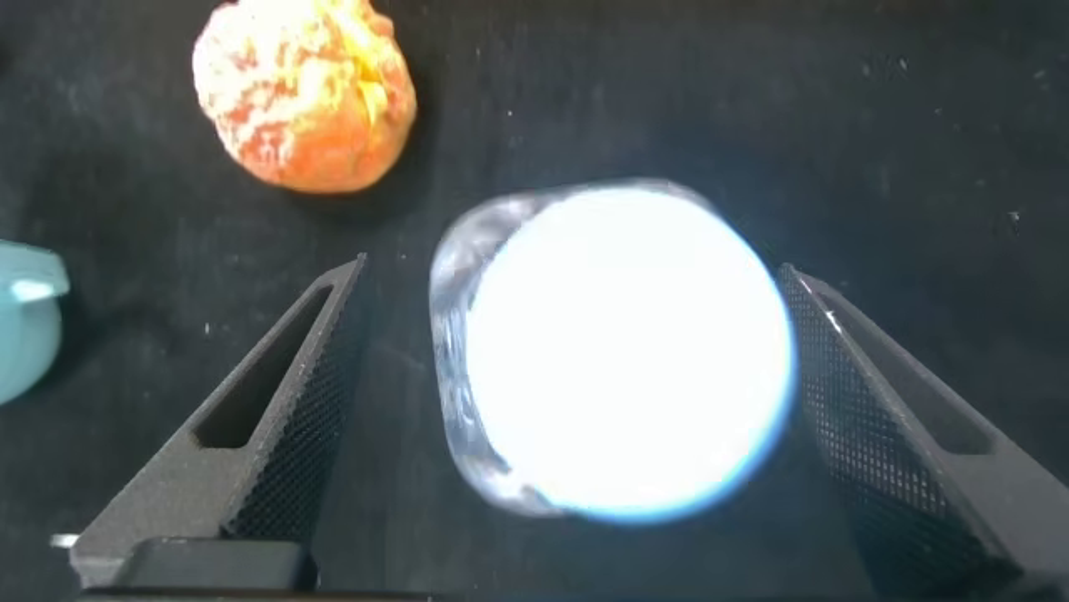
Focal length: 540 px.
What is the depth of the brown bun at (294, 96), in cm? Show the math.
Actual size ≈ 7.5 cm
Endpoints: (197, 96), (415, 96)
Apparent size = 415 − 197 = 218 px
Depth = focal length × actual size / apparent size = 540 × 7.5 / 218 = 18.6 cm
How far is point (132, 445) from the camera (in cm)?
22.6
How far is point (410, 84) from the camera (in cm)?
21.4
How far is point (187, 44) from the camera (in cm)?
23.5
